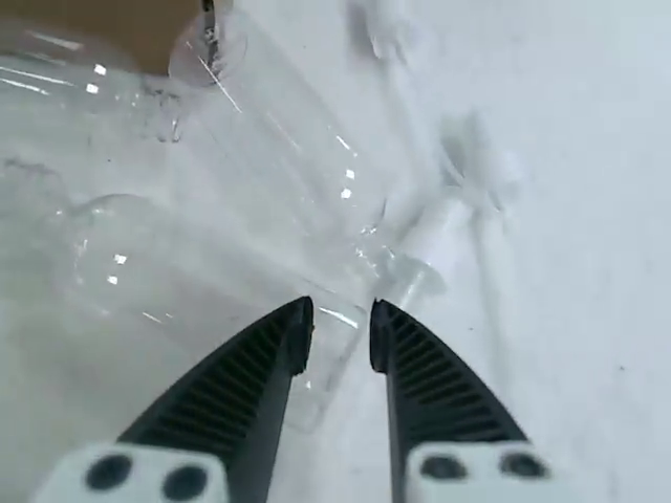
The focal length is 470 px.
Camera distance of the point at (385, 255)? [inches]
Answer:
It's roughly 7.6 inches from the lens.
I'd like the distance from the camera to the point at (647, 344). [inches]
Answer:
The point at (647, 344) sits about 7.8 inches away.
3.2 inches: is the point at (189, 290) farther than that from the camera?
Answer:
Yes
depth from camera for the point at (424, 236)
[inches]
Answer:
Around 7.7 inches.
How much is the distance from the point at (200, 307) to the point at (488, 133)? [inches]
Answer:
Roughly 6.2 inches.
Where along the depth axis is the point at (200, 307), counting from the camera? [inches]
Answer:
It's about 6.9 inches away.
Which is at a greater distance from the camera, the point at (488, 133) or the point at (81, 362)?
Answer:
It's the point at (488, 133).
